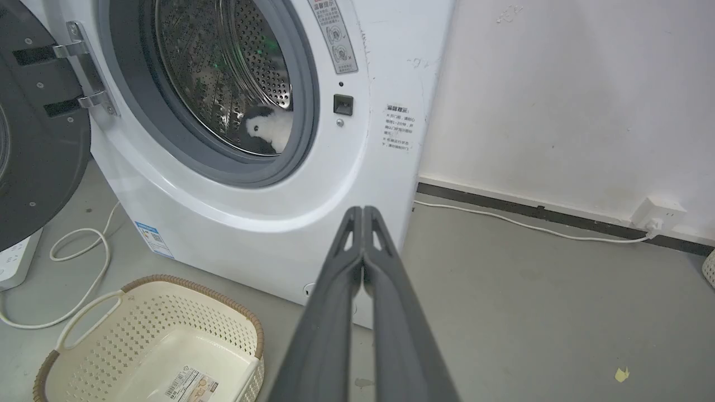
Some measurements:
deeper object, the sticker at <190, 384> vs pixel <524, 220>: pixel <524, 220>
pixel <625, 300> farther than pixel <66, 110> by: 256 millimeters
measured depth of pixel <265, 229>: 473 millimeters
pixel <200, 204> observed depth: 511 millimeters
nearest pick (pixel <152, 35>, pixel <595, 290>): pixel <152, 35>
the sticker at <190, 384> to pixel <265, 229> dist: 331 millimeters
